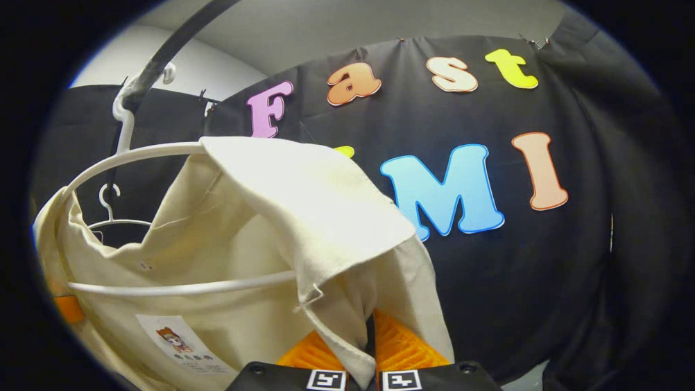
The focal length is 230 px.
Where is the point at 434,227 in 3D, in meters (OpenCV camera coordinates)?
(0.268, 0.110, 0.636)

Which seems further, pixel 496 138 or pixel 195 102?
pixel 195 102

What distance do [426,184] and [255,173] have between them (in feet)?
2.051

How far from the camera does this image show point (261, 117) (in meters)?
0.920

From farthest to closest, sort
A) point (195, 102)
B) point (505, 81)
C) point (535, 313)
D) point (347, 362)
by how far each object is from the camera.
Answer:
point (195, 102), point (505, 81), point (535, 313), point (347, 362)

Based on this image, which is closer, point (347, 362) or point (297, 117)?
point (347, 362)

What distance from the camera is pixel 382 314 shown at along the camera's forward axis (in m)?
0.120

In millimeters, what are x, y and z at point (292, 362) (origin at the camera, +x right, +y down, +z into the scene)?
(-27, 84, 70)

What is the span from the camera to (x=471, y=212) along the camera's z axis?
1.979 ft

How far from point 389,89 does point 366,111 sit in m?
0.136

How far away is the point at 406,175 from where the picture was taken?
67.6 centimetres

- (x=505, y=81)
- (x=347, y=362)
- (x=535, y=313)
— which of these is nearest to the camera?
(x=347, y=362)

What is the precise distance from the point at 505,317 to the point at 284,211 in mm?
897

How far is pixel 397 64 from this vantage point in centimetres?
73.9

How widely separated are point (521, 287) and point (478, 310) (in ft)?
0.618

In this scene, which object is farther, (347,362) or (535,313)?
(535,313)

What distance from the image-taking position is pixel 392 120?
71.7cm

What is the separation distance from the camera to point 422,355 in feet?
0.239

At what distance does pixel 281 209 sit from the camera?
0.090 m

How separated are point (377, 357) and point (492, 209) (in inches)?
26.38

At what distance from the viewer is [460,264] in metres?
0.605

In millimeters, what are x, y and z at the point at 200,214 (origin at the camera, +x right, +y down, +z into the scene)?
(-95, 11, 120)

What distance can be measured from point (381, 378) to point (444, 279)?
2.216ft
